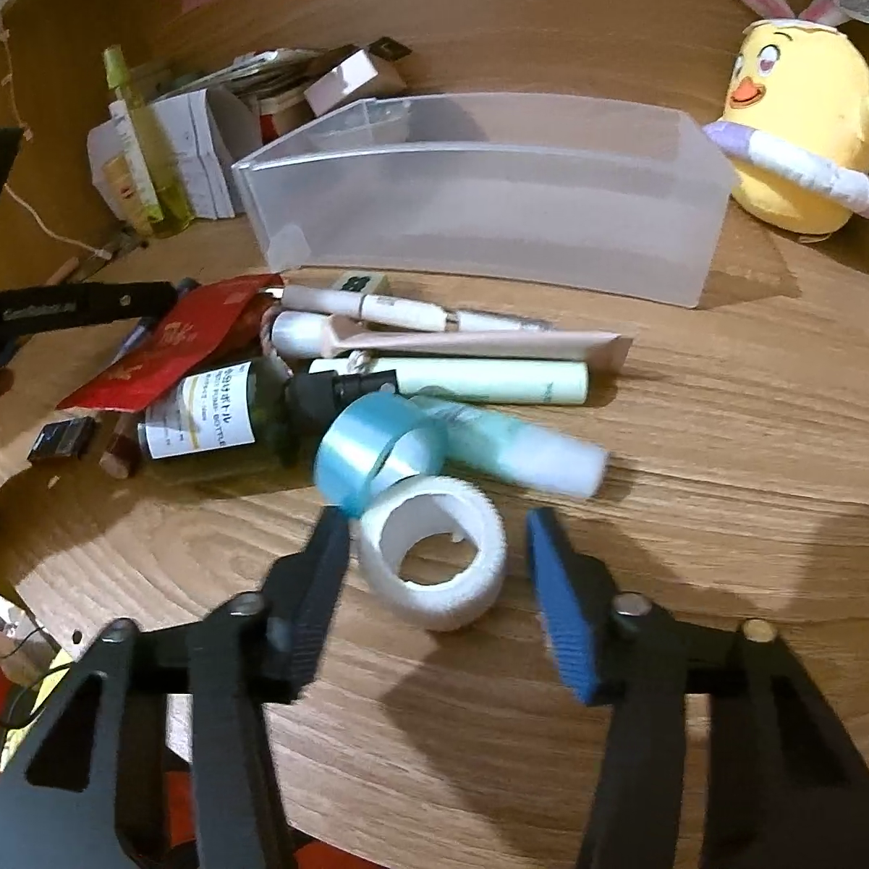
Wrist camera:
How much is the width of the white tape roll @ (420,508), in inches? About 1.5 in, judging by the image.
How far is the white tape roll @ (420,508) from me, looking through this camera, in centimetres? I'd estimate 12.1 cm.
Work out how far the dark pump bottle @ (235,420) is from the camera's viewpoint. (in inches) Its depth is about 5.2 in.
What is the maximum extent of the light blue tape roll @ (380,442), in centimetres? Best guess, 3.8 cm.
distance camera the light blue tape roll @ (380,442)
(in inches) 4.7 in, roughly.
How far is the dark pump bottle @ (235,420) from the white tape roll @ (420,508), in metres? It comes to 0.065 m.
